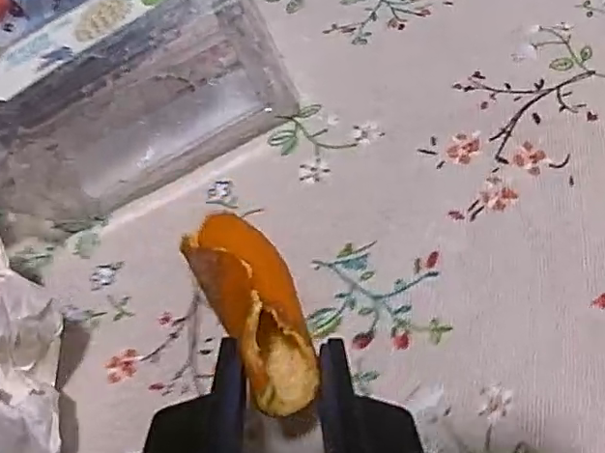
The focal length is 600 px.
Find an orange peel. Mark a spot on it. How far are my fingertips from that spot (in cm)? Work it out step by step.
Where the fingertips would meet: pixel (287, 379), depth ≈ 12.9 cm
Orange peel: pixel (243, 274), depth ≈ 13.2 cm
Forward = object depth − fingertip depth = 13.2 − 12.9 = 0.3 cm
Right of the fingertips ≈ -1.0 cm
Down from the fingertips ≈ -2.3 cm
Distance = √(forward² + right² + down²) = √(0.3² + (-1.0)² + (-2.3)²) = 2.5 cm
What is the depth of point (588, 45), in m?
0.17
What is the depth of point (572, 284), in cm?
13.3
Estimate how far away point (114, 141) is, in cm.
18.3
